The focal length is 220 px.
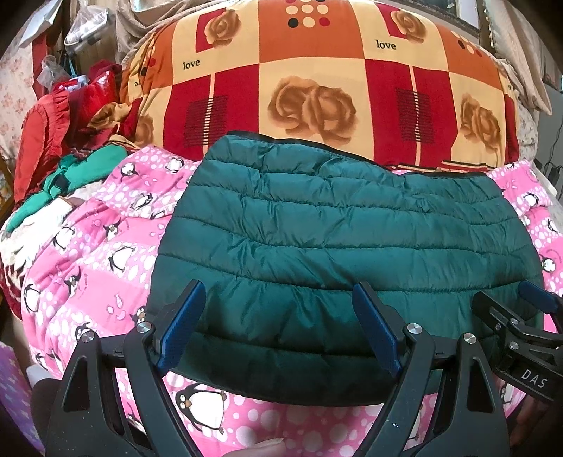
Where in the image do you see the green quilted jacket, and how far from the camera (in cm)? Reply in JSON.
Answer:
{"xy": [337, 252], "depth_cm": 15.8}

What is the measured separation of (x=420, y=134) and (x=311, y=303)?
0.506 metres

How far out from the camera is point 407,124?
1.327 ft

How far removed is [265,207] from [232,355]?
0.125m

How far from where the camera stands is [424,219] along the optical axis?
0.535ft

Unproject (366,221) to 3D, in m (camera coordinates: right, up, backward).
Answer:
(0.073, 0.008, -0.171)

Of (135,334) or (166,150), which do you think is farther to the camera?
(166,150)

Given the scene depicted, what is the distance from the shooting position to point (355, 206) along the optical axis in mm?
185

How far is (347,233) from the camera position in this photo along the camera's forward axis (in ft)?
0.550

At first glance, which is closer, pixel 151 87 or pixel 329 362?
pixel 329 362

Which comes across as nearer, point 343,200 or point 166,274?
point 166,274

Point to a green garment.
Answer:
(81, 172)

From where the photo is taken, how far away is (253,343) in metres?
0.122

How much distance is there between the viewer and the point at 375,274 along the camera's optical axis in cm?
14.0

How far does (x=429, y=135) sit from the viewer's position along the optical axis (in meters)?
0.402

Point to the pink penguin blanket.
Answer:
(88, 267)

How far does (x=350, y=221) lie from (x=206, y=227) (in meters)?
0.120

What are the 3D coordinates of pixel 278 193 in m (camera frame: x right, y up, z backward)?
(-0.001, 0.035, -0.202)

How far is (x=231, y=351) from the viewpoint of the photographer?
12.1 centimetres

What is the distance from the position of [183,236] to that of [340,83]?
47.3cm
